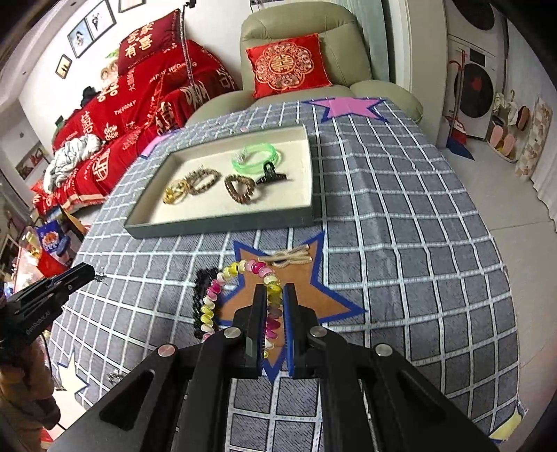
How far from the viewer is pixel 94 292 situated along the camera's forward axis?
263mm

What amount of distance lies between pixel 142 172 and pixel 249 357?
1.836ft

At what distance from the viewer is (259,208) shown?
0.917 feet

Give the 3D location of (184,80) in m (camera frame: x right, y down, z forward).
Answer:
(-0.510, -0.909, 0.915)

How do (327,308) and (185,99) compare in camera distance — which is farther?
(185,99)

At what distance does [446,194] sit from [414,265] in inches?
5.56

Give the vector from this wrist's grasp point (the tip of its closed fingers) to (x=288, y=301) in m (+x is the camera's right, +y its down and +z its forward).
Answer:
(0.006, -0.006, -0.032)

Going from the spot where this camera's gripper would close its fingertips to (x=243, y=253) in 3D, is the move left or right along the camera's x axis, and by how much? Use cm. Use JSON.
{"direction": "left", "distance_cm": 3.4}

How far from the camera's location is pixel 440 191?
9.20 inches

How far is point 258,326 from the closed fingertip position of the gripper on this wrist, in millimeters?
51

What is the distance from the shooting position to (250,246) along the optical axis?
24.8 centimetres

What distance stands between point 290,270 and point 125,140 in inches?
59.24

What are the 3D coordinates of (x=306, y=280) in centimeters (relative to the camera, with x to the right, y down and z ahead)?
(3.3, 4.3, 20.9)

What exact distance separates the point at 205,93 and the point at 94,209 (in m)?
1.537

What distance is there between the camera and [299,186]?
0.947 ft

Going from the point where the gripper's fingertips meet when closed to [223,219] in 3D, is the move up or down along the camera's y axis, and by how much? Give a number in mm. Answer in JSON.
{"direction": "up", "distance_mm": 58}

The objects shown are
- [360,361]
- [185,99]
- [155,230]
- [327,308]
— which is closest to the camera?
[360,361]

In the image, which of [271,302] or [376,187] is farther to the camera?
[376,187]

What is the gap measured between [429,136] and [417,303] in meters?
1.421

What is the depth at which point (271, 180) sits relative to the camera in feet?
0.986

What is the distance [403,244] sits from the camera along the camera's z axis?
20.5cm

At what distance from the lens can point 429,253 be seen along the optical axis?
189mm

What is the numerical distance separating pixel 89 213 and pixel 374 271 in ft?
7.681

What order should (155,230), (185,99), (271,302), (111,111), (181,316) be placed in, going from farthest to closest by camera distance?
(111,111), (185,99), (155,230), (181,316), (271,302)

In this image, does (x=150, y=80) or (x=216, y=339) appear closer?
(x=216, y=339)

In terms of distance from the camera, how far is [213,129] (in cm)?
49.7

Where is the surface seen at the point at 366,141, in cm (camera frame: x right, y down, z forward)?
(16.8, -17.3, 33.1)
